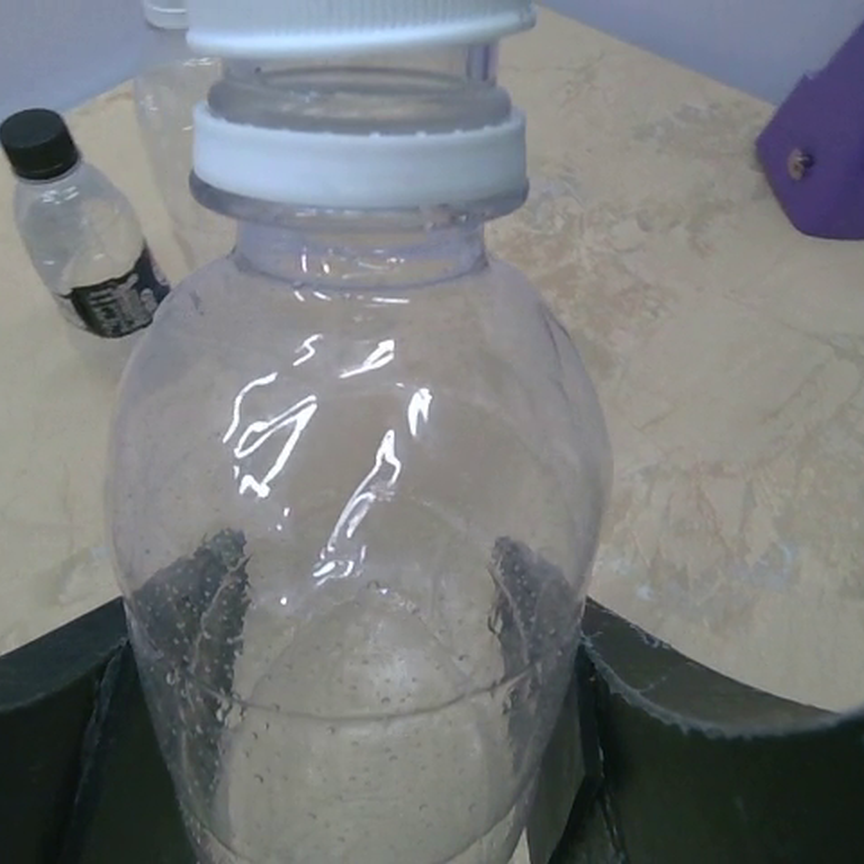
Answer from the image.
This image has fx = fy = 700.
(1) Claim one: the bottle at (80, 229) is bigger than the black cap at (35, 139). Claim two: the black cap at (35, 139) is bigger than the bottle at (80, 229). Which claim is true, claim two or claim one?
Solution: claim one
(2) To tow the bottle at (80, 229) toward the nearer side edge of the picture, do you pull it right?
Solution: no
(3) Shooting from very close at one fixed distance, which of the black cap at (35, 139) or the bottle at (80, 229) would need fewer photos stitched together to cover all of it?
Solution: the black cap
